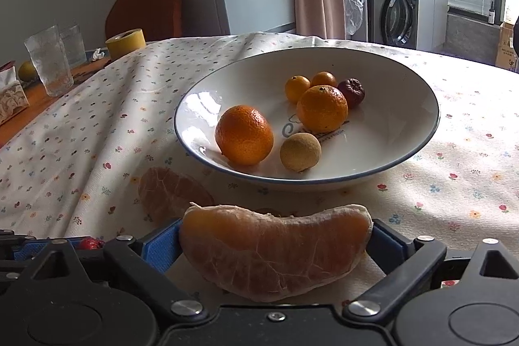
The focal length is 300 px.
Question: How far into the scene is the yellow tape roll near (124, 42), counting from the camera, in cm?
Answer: 50.2 centimeters.

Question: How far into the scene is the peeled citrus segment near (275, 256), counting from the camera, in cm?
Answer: 10.9 centimeters.

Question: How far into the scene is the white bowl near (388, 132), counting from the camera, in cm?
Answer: 22.3 centimeters.

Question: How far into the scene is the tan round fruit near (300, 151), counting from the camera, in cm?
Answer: 19.5 centimeters.

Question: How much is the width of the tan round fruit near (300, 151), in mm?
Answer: 28 millimeters.

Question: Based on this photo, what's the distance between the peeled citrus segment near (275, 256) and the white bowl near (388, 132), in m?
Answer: 0.153 meters.

